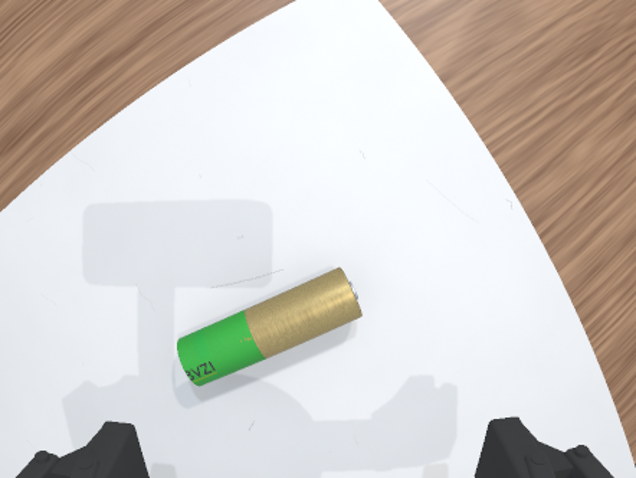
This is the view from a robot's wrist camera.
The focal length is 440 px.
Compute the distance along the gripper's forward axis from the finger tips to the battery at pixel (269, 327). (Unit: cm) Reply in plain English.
The approach depth from the fingertips to the battery at pixel (269, 327) is about 4.1 centimeters.
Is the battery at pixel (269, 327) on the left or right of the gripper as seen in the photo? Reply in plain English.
To grasp the battery at pixel (269, 327), the jaws have to slide left.
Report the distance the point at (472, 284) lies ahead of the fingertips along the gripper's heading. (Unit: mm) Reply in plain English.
The forward offset of the point at (472, 284) from the gripper's fingertips along the tool axis is 65 millimeters.
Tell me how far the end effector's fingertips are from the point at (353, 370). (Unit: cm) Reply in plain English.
The gap between the jaw tips and the point at (353, 370) is about 5.8 centimeters.
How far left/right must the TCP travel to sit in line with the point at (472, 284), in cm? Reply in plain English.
The sideways correction needed to align the end effector with the point at (472, 284) is 6.8 centimeters to the right.
